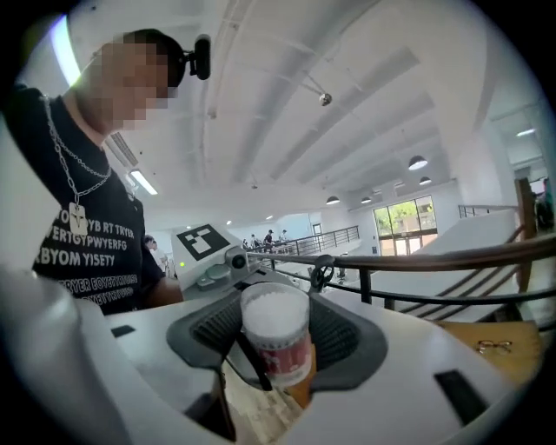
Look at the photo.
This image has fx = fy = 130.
> How far back from the lens is point column 340, row 215 in m? Answer in JSON.
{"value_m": 6.27}
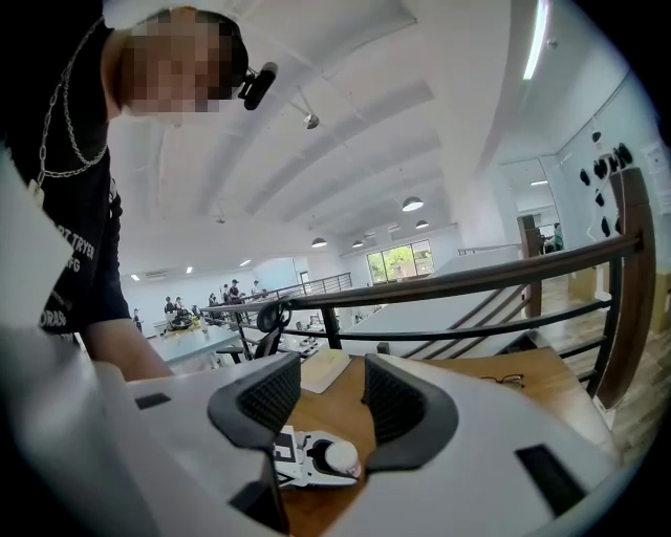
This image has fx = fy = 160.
> How far back from the lens is point column 272, row 171 in m? Answer in JSON.
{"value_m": 3.15}
